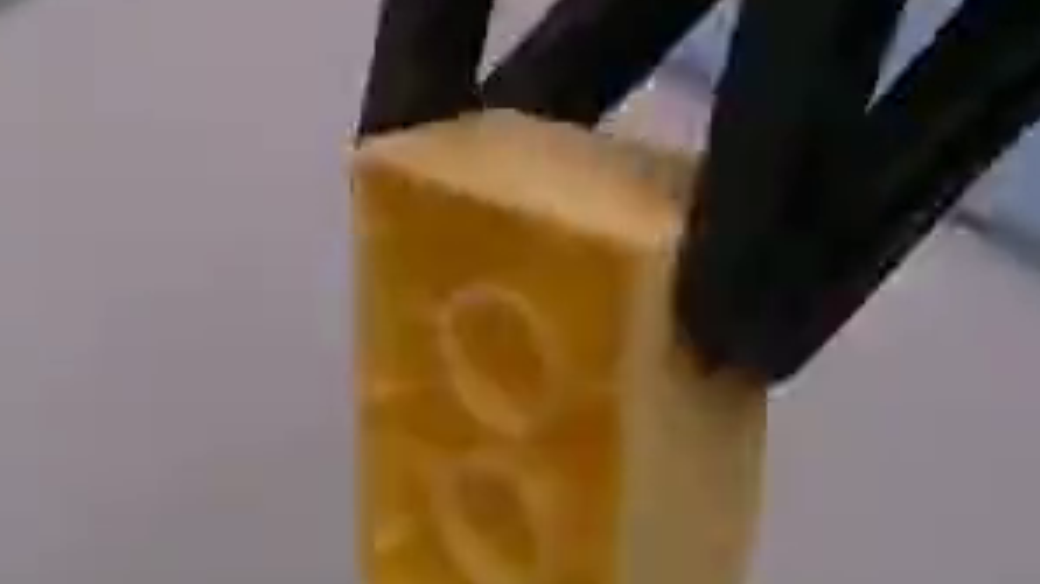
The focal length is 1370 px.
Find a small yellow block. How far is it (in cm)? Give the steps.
Pixel: (495, 494)
Edge pixels: (359, 444), (765, 436)
Size in the image = √((765 - 359)² + (444 - 436)²) = 406 px
Physical size ≈ 3.5 cm
Depth = focal length · physical size / size in the image = 1370 · 3.5 / 406 = 11.8 cm
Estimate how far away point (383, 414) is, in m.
0.120
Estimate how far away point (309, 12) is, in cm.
59.5
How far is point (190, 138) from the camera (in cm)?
51.6
